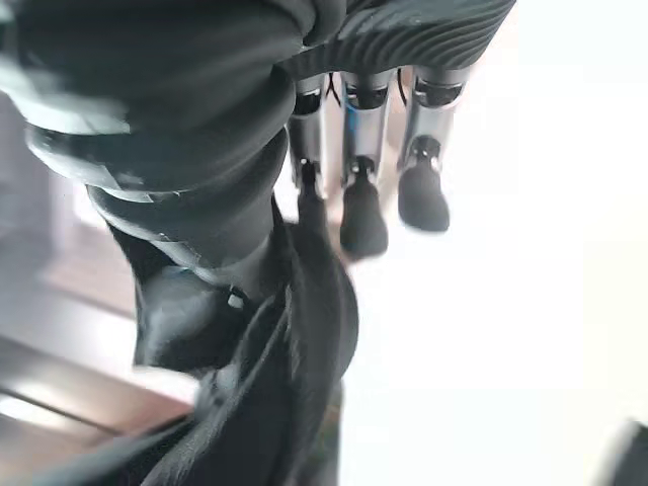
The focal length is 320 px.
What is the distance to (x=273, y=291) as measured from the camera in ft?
0.316

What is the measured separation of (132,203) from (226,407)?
0.053 m

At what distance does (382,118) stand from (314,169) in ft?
0.117

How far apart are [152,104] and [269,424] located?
73 millimetres

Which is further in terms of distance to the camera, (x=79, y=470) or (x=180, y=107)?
(x=79, y=470)

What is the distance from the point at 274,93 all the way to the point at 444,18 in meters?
0.041

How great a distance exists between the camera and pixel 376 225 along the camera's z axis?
0.425ft

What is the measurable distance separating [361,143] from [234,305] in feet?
0.284

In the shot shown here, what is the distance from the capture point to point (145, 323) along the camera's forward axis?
119 millimetres

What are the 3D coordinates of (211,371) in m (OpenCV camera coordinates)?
(-0.032, 0.037, 0.101)

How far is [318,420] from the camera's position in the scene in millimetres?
90

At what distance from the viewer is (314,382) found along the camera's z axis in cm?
8.6

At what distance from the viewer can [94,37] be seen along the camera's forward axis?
4.0 cm

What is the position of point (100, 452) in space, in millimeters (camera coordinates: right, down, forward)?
(-60, 56, 90)

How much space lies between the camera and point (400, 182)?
0.460ft

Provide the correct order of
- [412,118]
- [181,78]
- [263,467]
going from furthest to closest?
[412,118], [263,467], [181,78]

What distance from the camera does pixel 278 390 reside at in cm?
8.1

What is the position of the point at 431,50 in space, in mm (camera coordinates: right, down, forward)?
(29, -50, 79)

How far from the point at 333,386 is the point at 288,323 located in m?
0.025

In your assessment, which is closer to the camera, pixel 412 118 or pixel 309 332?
pixel 309 332

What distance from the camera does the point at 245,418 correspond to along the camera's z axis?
0.078 meters

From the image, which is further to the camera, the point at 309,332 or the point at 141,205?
the point at 309,332

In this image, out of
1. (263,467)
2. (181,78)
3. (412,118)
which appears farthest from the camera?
(412,118)
